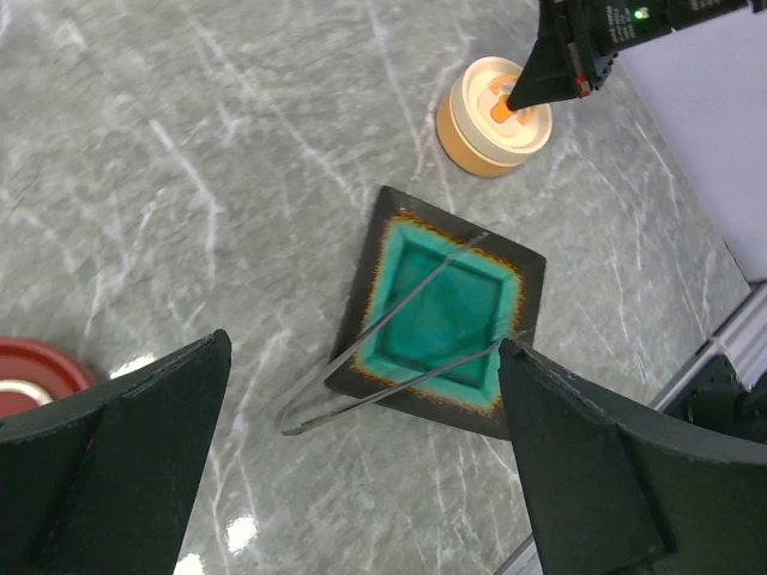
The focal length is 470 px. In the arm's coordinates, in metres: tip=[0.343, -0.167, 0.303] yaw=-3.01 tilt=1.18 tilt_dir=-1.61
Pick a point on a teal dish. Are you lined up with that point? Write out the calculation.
Teal dish: at (483, 300)
Going straight down, the gripper lands at: (254, 390)
Error right in the picture ≈ 0.229 m
Error up in the picture ≈ 0.102 m
Picture right, in the arm's axes = (cos(yaw), sin(yaw)) = (cos(-3.01), sin(-3.01)) = (-0.991, -0.131)
Picture up, in the arm's axes = (-sin(yaw), cos(yaw)) = (0.131, -0.991)
Move = error right · picture right + error up · picture up = 0.229 · (-0.991, -0.131) + 0.102 · (0.131, -0.991) = (-0.214, -0.131) m
Target = tip + move = (0.343, -0.167) + (-0.214, -0.131) = (0.129, -0.298) m
Distance to move = √((-0.214)² + (-0.131)²) = 0.251 m
Lined up (within 0.02 m)? 0.251 ≥ 0.02, so no
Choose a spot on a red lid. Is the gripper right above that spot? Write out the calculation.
Red lid: at (38, 374)
Going straight down, the gripper lands at: (254, 390)
Error right in the picture ≈ -0.144 m
Error up in the picture ≈ 0.002 m
Picture right, in the arm's axes = (cos(yaw), sin(yaw)) = (cos(-3.01), sin(-3.01)) = (-0.991, -0.131)
Picture up, in the arm's axes = (-sin(yaw), cos(yaw)) = (0.131, -0.991)
Move = error right · picture right + error up · picture up = -0.144 · (-0.991, -0.131) + 0.002 · (0.131, -0.991) = (0.143, 0.017) m
Target = tip + move = (0.343, -0.167) + (0.143, 0.017) = (0.486, -0.150) m
Distance to move = √(0.143² + 0.017²) = 0.144 m
Lined up (within 0.02 m)? 0.144 ≥ 0.02, so no
